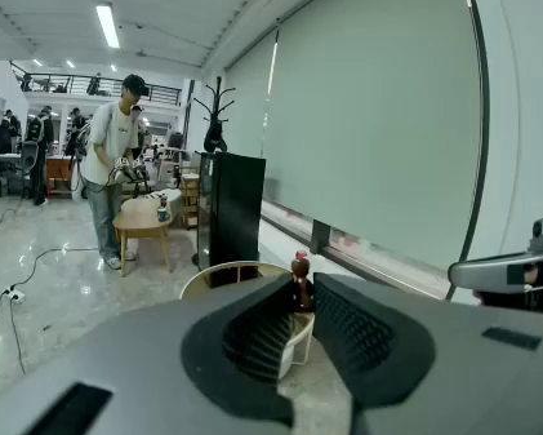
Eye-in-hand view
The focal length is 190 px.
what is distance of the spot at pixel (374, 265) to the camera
Around 1194 millimeters
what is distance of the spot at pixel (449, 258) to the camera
Around 653 millimeters
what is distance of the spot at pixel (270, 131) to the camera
Around 1715 millimeters
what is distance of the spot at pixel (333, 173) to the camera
Around 1151 millimeters
